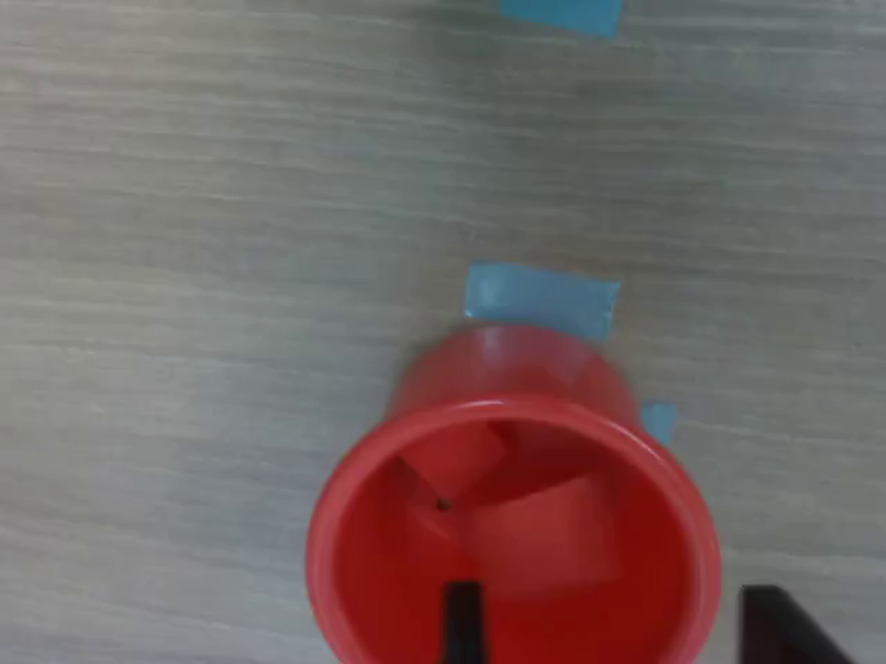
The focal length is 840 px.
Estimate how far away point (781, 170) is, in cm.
23.0
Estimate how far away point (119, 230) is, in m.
0.25
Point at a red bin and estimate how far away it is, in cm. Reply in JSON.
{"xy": [512, 473], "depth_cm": 26.1}
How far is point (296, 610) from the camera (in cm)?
29.5
